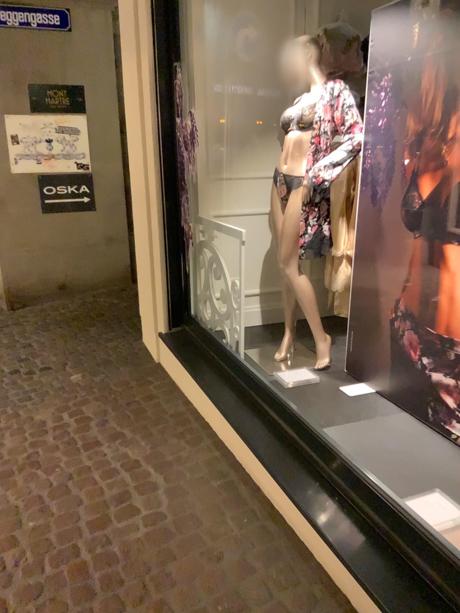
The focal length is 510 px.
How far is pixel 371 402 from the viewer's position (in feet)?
9.56

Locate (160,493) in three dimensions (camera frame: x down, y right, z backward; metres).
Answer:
(0.82, -0.29, -2.17)

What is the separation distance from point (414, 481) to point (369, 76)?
1830 millimetres

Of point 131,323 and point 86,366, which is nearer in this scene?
point 86,366

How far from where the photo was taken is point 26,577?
177 centimetres

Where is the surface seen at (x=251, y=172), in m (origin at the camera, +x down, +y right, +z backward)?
(-0.84, 0.15, -3.35)

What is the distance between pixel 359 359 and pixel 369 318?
9.7 inches

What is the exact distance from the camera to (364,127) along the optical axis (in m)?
2.52

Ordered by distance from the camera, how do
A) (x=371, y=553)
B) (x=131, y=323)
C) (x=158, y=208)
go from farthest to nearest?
(x=131, y=323), (x=158, y=208), (x=371, y=553)

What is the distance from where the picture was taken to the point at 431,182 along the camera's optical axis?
212cm

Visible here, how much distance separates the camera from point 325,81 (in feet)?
8.55

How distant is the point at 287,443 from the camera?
2.07m

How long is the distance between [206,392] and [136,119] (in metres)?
1.95

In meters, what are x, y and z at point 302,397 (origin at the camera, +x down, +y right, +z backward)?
(0.57, 0.42, -2.96)

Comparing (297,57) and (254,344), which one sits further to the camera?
(254,344)

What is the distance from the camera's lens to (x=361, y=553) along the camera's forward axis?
5.01 ft

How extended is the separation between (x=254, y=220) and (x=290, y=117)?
87 cm

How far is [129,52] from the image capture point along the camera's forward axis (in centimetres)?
345

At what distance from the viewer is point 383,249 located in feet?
7.99

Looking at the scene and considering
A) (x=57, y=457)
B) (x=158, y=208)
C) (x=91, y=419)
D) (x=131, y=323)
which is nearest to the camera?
(x=57, y=457)

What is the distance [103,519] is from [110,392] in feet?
4.20

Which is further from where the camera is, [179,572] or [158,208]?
[158,208]

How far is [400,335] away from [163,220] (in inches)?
67.3
